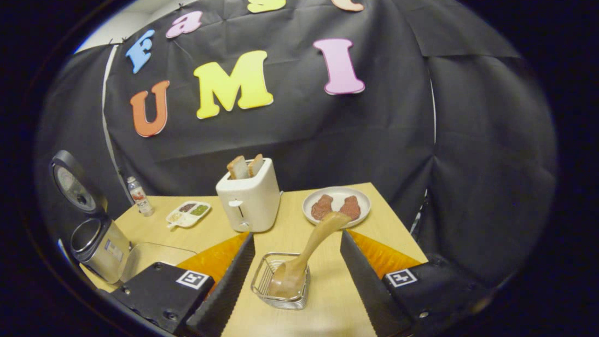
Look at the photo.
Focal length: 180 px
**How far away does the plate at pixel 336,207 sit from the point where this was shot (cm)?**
48.0cm.

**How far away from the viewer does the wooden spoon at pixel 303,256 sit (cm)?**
21.8cm.

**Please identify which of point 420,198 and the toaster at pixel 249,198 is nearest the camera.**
The toaster at pixel 249,198.

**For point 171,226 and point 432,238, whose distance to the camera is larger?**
Point 432,238.

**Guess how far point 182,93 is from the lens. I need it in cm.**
60.4cm.

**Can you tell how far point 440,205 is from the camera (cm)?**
63.1cm.

